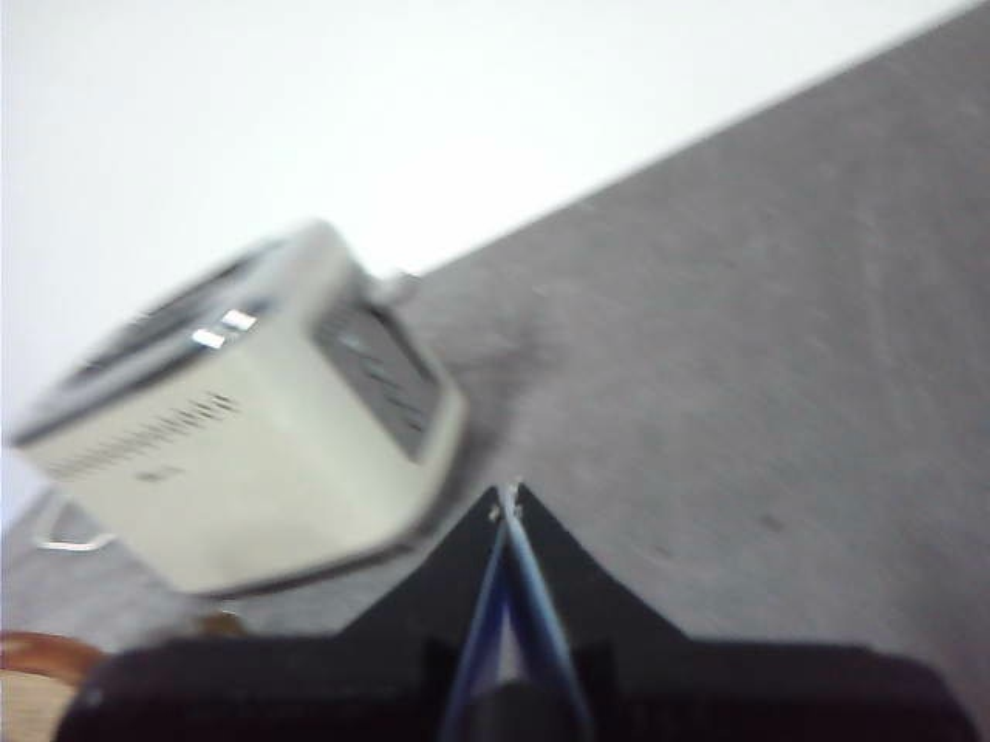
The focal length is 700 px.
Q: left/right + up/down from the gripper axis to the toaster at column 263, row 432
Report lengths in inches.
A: The sideways and vertical offset from the gripper's axis to the toaster at column 263, row 432 is 5.3 inches left and 3.9 inches down.
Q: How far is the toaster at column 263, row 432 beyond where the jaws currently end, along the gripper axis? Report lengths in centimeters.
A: 24.2 centimeters along the approach axis.
